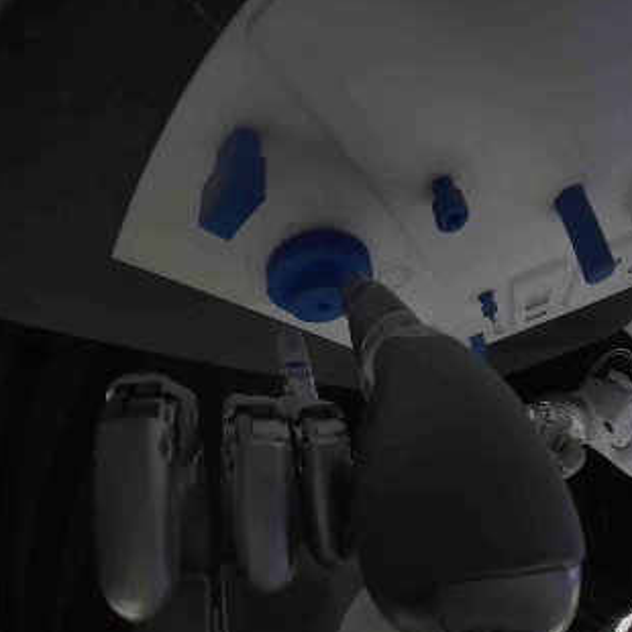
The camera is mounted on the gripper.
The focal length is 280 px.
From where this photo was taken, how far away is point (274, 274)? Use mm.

139 mm

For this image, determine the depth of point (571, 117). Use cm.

6.3 cm

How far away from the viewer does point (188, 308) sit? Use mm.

186 mm

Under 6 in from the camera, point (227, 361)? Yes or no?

no

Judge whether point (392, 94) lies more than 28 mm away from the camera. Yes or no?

yes

